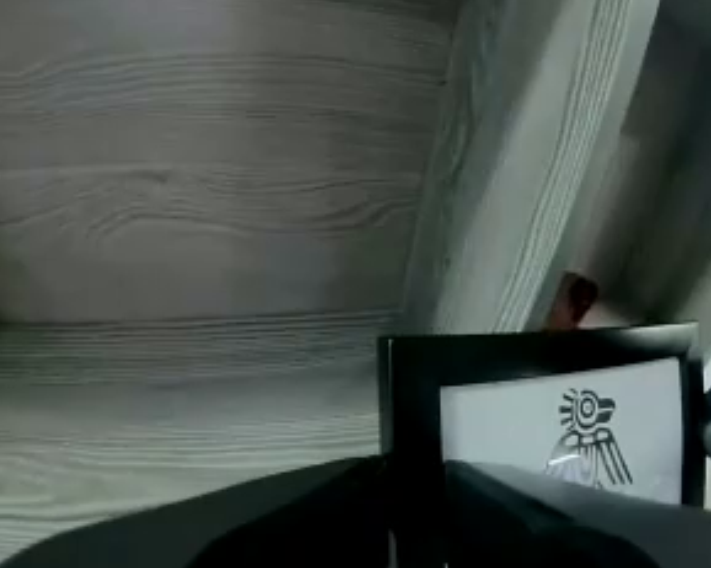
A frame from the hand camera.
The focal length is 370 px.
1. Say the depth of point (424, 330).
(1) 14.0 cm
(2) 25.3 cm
(2) 25.3 cm
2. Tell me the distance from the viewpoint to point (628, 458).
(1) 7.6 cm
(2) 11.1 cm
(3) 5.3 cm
(2) 11.1 cm
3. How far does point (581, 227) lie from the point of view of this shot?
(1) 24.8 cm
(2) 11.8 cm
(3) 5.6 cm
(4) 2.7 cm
(2) 11.8 cm
